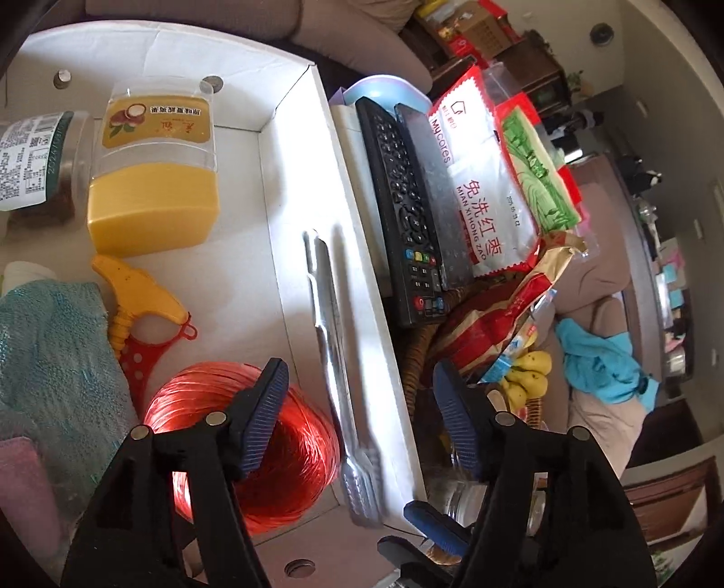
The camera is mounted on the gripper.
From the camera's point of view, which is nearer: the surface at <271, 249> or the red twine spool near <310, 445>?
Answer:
The red twine spool near <310, 445>.
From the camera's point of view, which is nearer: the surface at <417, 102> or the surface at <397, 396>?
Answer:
The surface at <397, 396>.
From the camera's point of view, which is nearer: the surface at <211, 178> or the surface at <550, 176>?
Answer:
The surface at <211, 178>.
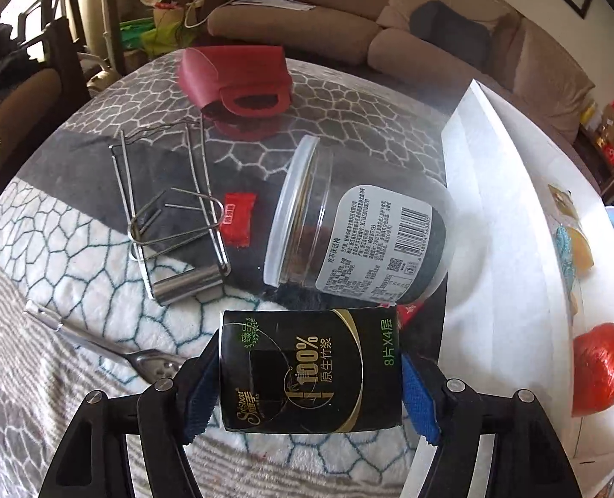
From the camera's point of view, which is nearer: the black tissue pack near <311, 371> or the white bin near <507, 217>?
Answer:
The black tissue pack.
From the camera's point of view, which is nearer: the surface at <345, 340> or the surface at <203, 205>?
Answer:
The surface at <345, 340>.
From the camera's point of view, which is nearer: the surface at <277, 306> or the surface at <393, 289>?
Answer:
The surface at <393, 289>.
